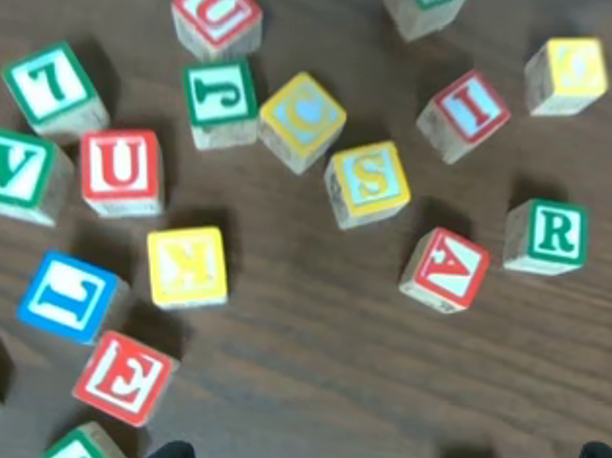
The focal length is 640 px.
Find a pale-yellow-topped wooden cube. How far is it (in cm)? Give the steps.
Location: (564, 75)
Edges: (524, 76), (607, 76)
Apparent span = 607 - 524 = 83 px
True span ≈ 4.1 cm
Distance from the camera = focal length * true span / apparent span = 640 * 4.1 / 83 = 31.6 cm
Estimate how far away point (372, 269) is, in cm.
31.3
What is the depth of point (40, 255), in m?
0.28
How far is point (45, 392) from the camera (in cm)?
27.4
